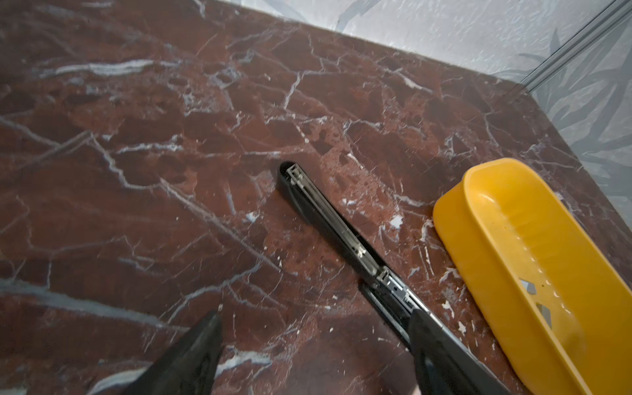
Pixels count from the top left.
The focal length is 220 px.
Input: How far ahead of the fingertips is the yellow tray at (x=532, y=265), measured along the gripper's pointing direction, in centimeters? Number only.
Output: 17.1
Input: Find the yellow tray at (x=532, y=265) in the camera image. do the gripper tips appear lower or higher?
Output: lower
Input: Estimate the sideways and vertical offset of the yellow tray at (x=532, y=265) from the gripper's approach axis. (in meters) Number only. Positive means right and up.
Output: [0.306, -0.131]
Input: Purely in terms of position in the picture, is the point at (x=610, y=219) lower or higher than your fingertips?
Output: higher
